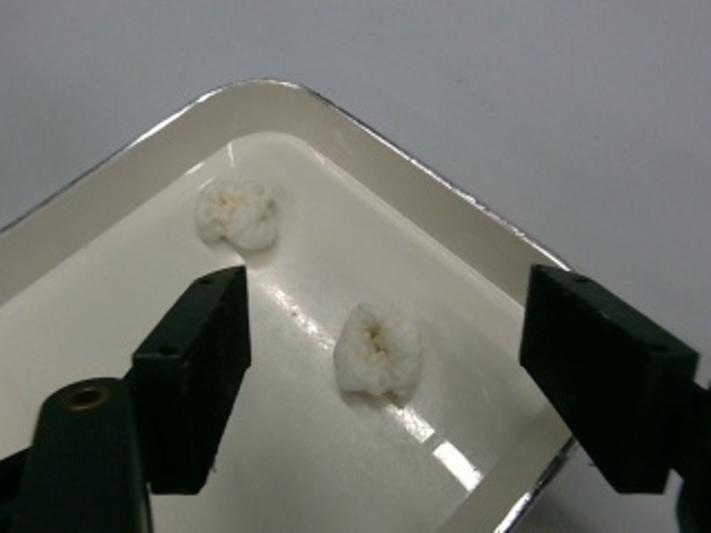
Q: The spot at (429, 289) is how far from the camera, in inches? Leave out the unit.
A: 5.4
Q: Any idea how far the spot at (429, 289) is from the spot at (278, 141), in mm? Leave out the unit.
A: 79
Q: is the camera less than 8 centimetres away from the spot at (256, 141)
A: no
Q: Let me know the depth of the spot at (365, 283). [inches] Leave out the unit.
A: 5.5
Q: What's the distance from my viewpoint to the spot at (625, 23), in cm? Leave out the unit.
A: 19.0
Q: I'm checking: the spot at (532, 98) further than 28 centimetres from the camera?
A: no
